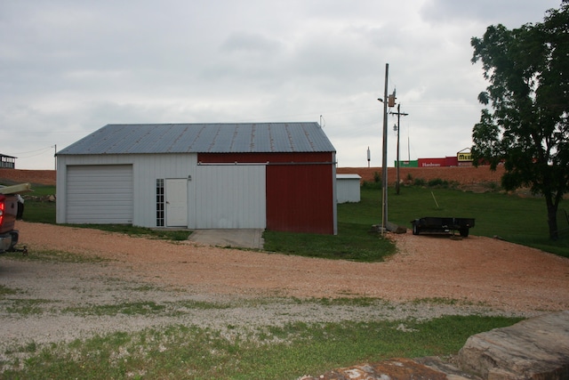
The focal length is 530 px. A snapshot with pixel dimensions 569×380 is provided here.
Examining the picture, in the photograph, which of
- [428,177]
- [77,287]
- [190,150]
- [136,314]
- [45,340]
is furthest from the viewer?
[428,177]

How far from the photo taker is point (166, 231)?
20.3m

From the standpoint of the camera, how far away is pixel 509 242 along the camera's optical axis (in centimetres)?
2128

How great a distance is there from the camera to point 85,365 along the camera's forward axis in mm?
5039

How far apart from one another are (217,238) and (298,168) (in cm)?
487

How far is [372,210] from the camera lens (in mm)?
37406

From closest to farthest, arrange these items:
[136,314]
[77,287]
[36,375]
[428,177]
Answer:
[36,375] → [136,314] → [77,287] → [428,177]

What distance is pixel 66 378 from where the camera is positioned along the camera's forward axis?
4.77 m

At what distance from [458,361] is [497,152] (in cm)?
2127

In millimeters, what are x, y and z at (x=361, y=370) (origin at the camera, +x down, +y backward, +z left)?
(1626, -4781, -693)

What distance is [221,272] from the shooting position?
11.9 m

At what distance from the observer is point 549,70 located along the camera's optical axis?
16328 millimetres

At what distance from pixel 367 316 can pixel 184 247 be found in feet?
31.4

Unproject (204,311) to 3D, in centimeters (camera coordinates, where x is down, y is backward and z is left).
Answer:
(172, -753, 113)

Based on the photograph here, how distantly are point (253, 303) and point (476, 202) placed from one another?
38.1 metres

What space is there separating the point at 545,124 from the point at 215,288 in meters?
18.5

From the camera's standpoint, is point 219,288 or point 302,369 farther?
point 219,288

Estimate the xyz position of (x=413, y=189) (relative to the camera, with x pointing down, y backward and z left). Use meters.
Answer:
(-0.09, -52.25, -12.74)

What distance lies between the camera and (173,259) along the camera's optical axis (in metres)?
13.8

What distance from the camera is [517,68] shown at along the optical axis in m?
22.9

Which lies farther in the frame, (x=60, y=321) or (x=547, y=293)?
(x=547, y=293)

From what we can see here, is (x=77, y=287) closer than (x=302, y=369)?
No

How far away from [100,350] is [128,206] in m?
17.7
